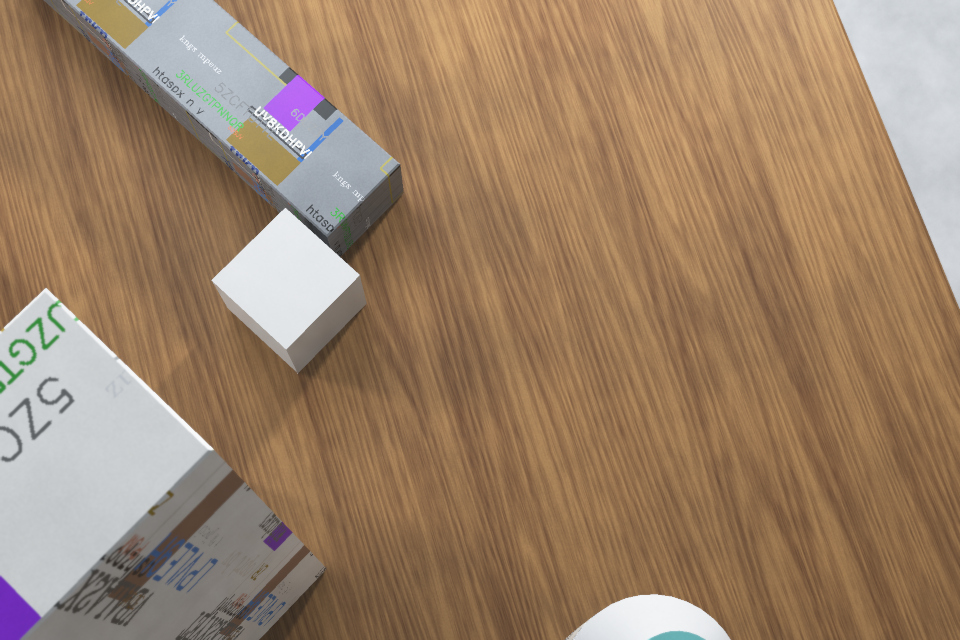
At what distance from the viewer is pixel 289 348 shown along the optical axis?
1.976ft

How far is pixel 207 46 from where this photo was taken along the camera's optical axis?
25.23 inches

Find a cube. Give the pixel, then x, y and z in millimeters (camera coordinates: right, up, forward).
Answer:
[291, 290], at (-78, 12, 606)

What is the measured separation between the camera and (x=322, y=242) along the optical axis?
0.612m

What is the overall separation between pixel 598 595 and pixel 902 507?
136 mm

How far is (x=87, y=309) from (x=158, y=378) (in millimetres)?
45

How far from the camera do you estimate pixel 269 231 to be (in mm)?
613

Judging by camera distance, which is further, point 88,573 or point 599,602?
point 599,602

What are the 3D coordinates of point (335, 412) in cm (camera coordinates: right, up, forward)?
(-6.3, -4.0, 63.7)

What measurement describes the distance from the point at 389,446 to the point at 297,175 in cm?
12.3

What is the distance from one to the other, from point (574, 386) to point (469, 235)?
0.273ft

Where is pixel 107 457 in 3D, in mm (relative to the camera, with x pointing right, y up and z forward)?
(-86, -32, 340)

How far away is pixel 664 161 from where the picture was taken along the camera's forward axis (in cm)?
66.9

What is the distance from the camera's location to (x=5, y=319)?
0.647m

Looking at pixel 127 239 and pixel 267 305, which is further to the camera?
pixel 127 239

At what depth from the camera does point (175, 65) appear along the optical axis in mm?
638

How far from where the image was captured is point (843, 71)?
0.681 meters

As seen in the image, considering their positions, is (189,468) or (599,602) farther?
(599,602)
